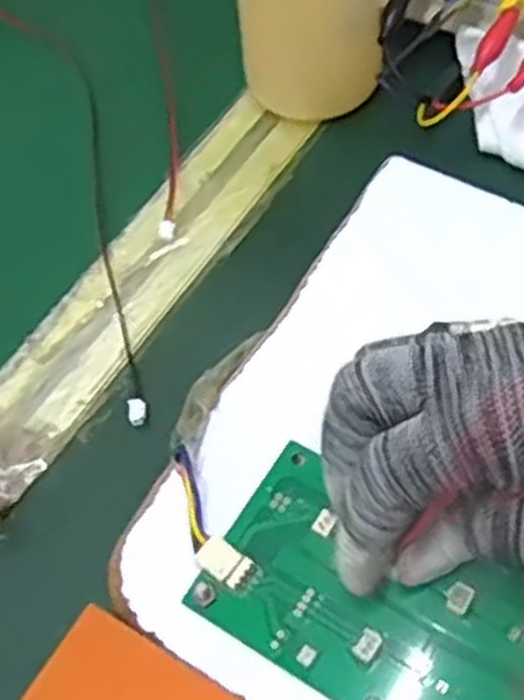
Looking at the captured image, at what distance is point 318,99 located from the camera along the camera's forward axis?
0.40 m

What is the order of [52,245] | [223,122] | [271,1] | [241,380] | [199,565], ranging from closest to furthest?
1. [199,565]
2. [241,380]
3. [271,1]
4. [223,122]
5. [52,245]

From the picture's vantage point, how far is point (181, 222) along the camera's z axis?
0.39 m

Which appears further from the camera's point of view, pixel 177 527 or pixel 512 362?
pixel 177 527

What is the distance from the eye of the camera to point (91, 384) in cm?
35.7

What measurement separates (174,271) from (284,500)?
0.12 metres

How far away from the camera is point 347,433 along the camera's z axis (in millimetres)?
266

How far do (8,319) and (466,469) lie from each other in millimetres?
389

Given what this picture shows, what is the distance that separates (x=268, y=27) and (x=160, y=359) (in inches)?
5.89

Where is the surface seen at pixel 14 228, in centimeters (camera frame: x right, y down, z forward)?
(-15.0, -7.4, 55.7)

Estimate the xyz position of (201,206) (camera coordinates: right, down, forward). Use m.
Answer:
(-0.026, -0.063, 0.397)

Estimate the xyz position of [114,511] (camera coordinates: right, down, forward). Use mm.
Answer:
(-55, 60, 340)

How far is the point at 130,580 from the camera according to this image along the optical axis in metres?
0.30

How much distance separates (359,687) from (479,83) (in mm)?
271

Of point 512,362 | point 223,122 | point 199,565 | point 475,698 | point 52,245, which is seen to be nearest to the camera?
point 512,362

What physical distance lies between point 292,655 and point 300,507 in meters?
0.05

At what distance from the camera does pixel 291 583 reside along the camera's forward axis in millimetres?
288

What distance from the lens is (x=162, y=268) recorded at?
38.0cm

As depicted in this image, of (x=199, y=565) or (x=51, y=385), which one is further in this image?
(x=51, y=385)

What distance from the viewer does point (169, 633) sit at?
28.6 cm

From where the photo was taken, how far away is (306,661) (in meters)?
0.28

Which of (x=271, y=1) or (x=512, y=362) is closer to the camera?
(x=512, y=362)

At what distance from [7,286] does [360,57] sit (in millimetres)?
280
